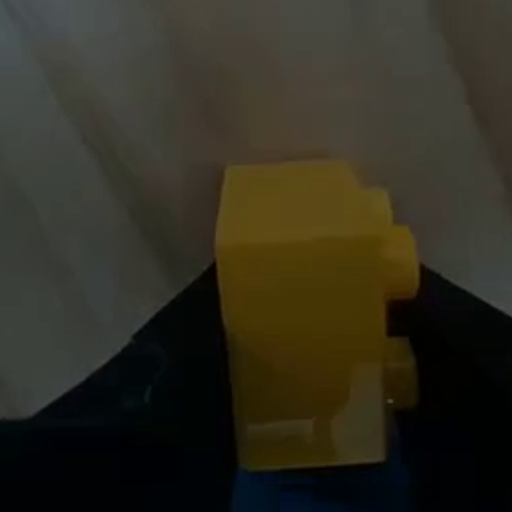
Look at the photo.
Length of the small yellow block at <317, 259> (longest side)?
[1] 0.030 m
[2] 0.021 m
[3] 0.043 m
[3] 0.043 m

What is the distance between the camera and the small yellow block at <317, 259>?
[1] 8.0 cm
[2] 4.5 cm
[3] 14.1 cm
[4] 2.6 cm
[1] 8.0 cm

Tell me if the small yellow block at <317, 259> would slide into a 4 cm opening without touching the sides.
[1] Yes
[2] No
[1] Yes

